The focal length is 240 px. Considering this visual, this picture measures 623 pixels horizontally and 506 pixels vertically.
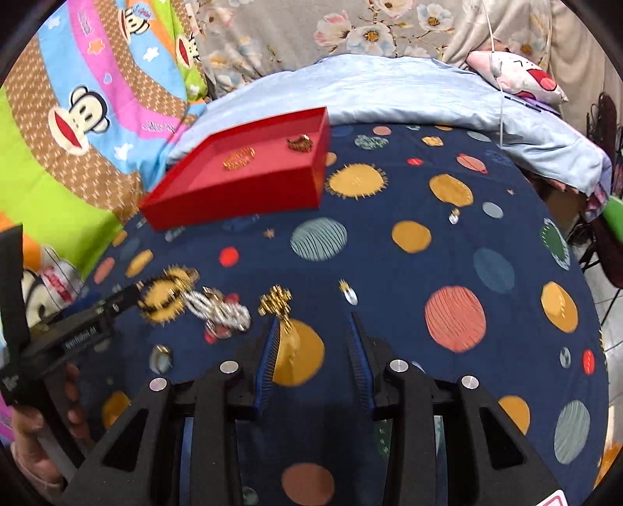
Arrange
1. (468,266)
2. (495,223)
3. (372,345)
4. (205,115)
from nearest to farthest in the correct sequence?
(372,345) → (468,266) → (495,223) → (205,115)

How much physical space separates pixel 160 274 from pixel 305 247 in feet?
0.55

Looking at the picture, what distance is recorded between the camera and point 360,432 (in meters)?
0.11

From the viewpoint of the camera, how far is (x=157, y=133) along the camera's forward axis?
48.5 centimetres

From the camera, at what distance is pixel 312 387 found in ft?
0.44

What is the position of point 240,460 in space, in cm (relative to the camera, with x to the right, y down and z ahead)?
(-4.5, 12.3, 10.7)

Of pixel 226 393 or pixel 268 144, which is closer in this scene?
pixel 226 393

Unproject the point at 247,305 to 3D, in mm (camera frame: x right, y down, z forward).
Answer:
(-52, 34, 184)

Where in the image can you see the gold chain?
(277, 302)

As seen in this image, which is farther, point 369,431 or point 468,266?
point 468,266

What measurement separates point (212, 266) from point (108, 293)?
0.18m

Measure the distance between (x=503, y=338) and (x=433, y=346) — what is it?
0.179ft

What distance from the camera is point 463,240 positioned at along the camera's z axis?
0.18 m

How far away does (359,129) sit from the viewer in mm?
366

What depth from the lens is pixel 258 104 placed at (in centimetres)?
54.2

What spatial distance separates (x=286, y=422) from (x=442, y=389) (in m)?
0.10

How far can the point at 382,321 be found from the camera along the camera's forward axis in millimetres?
152

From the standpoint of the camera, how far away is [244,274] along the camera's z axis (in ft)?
0.67
